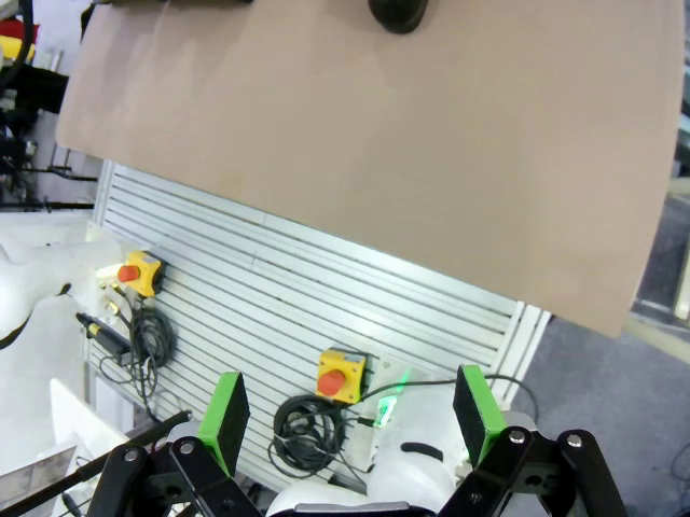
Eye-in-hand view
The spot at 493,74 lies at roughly 442 millimetres from the camera.
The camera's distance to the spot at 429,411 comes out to 566 millimetres.
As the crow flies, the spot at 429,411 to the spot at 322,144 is 426 millimetres.
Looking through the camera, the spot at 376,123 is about 500 millimetres away.
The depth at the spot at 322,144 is 527 millimetres.
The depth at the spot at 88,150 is 694 millimetres.
